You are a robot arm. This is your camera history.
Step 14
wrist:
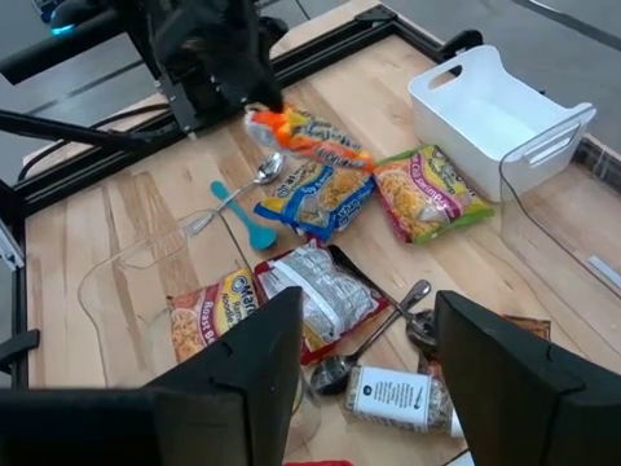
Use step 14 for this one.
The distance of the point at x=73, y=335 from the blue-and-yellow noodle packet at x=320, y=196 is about 36.2 cm.
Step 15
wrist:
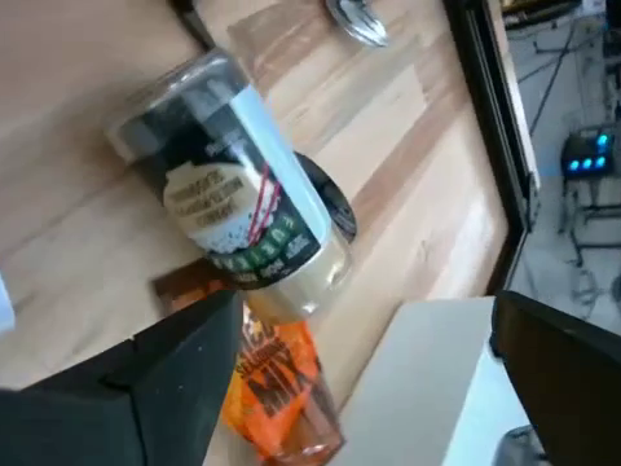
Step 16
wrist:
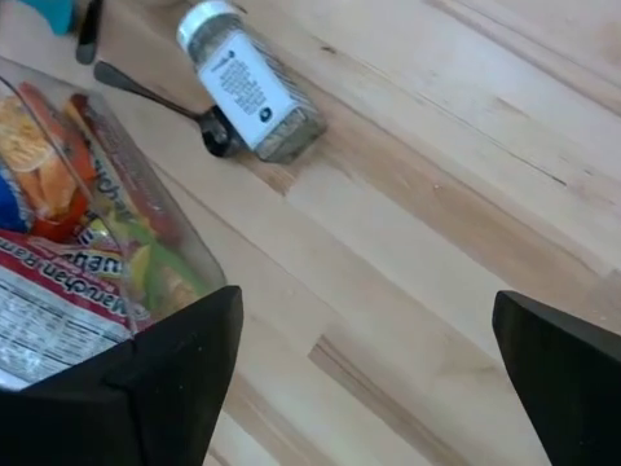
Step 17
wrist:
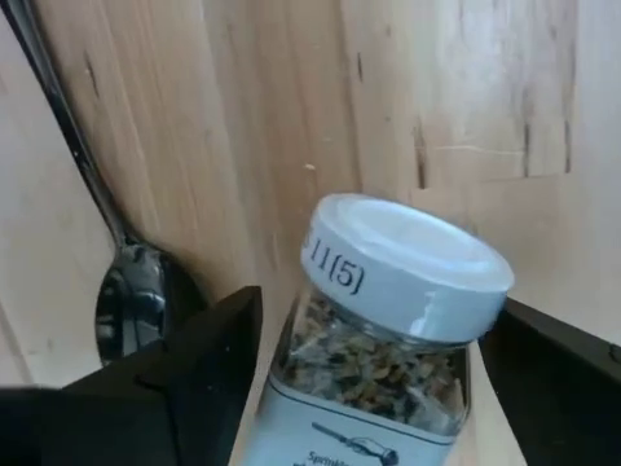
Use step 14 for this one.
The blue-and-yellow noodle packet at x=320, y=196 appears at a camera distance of 52.1 cm.
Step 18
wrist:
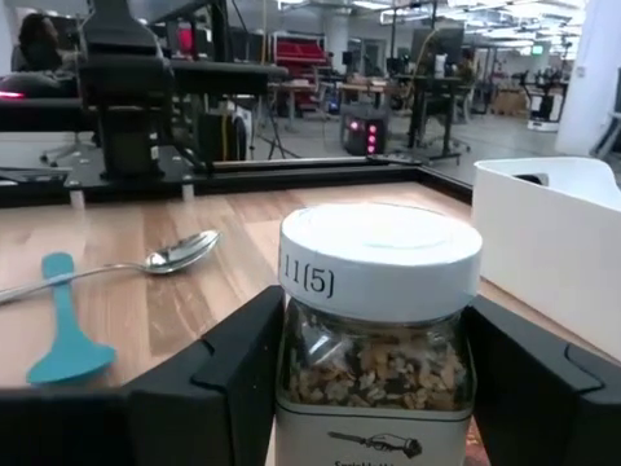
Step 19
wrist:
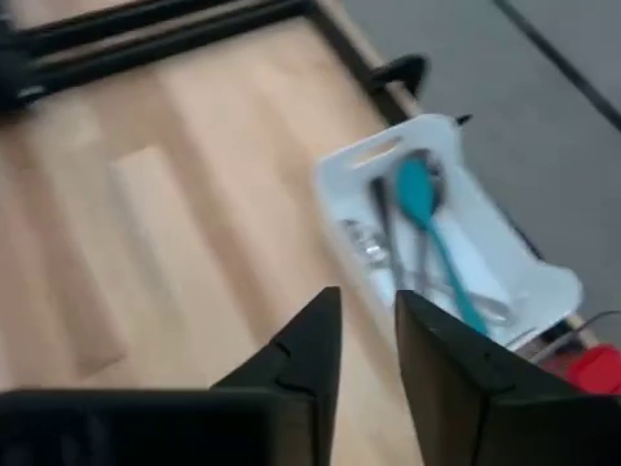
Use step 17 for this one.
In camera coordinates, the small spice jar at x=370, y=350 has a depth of 8.1 cm.
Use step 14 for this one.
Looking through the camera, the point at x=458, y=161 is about 52.4 cm away.
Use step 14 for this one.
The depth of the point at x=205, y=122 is 72.2 cm.
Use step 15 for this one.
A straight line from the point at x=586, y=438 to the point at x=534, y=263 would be 386.8 cm long.
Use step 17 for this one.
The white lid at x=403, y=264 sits 7.7 cm from the camera.
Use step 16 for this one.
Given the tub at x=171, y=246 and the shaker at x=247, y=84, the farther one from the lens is the tub.
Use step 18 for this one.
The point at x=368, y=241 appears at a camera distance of 8.0 cm.
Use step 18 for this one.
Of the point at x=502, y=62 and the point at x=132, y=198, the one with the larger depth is the point at x=502, y=62.
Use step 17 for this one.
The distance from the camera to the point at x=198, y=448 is 7.0 cm.
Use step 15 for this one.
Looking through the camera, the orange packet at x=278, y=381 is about 21.5 cm away.
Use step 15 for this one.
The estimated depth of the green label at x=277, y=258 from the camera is 18.2 cm.
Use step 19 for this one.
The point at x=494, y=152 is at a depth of 157.6 cm.
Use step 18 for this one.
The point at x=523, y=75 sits 438.2 cm from the camera.
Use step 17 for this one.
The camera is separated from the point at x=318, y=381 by 8.2 cm.
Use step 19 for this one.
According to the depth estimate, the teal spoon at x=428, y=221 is 39.1 cm from the camera.
